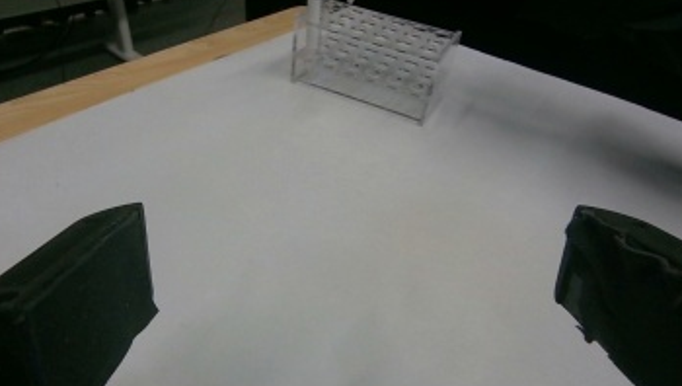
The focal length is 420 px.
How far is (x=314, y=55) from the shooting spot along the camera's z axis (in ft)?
1.48

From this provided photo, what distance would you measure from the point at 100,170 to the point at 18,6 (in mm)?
1541

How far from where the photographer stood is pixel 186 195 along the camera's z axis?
1.044 ft

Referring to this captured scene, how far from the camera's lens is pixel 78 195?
302 millimetres

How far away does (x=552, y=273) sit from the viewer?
1.006 feet

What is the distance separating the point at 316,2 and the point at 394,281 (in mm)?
289

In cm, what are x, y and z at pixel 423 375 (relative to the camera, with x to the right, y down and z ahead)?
(4.6, 10.2, 23.6)

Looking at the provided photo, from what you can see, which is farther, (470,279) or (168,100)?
(168,100)

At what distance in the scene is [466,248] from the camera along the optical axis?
31.6 centimetres

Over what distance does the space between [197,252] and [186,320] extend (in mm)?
52

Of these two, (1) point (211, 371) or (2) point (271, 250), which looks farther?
(2) point (271, 250)

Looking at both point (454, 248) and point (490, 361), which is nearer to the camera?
point (490, 361)

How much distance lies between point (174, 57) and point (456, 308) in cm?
45.7

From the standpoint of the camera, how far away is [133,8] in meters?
2.15

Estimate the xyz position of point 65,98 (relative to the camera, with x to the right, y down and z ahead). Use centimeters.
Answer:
(-29.2, -10.0, 43.1)

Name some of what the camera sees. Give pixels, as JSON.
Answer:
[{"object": "clear plastic rack", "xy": [378, 57]}]

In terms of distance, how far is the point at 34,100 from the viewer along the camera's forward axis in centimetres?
42.1

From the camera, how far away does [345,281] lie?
10.95 inches
